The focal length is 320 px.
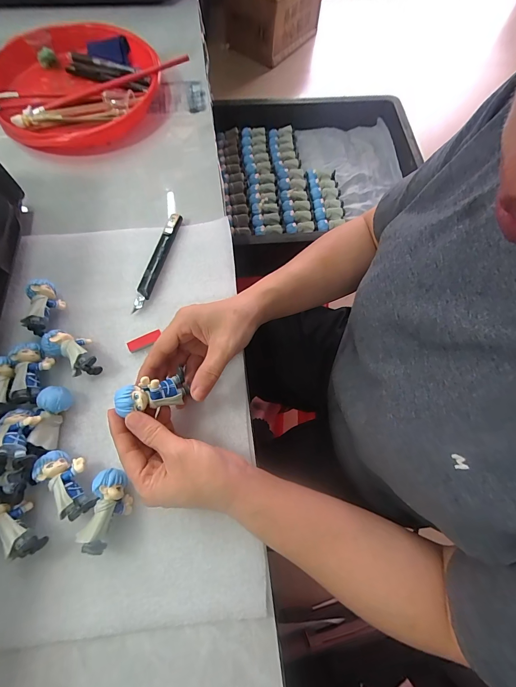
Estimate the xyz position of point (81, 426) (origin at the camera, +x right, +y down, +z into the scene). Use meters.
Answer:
(-0.173, 0.082, 0.311)

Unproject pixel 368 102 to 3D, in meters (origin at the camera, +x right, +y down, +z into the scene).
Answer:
(0.278, -0.605, 0.796)

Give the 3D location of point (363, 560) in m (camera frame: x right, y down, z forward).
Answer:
(0.082, 0.168, 0.246)

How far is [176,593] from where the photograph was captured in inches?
10.42

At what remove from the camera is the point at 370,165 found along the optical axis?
750mm

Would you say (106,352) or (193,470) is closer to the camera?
(193,470)

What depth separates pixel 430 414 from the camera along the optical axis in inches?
8.54

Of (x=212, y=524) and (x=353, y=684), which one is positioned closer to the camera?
(x=212, y=524)

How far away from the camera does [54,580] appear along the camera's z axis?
0.868 feet

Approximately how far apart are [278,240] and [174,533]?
0.49m

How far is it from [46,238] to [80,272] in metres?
0.07

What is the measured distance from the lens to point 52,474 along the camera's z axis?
0.894 ft

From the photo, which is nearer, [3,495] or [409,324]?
[409,324]

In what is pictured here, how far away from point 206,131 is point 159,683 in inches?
24.87

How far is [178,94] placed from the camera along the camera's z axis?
0.51m

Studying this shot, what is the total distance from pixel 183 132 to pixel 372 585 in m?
0.58

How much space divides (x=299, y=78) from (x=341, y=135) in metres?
1.88

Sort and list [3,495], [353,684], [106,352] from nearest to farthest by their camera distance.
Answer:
[3,495]
[106,352]
[353,684]

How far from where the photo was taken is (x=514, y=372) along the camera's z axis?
17.4 cm

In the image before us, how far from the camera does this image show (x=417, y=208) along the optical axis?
0.916 ft

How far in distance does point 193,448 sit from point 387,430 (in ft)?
0.50

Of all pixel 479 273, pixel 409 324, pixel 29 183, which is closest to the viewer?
pixel 479 273

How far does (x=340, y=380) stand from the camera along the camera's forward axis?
1.266 ft
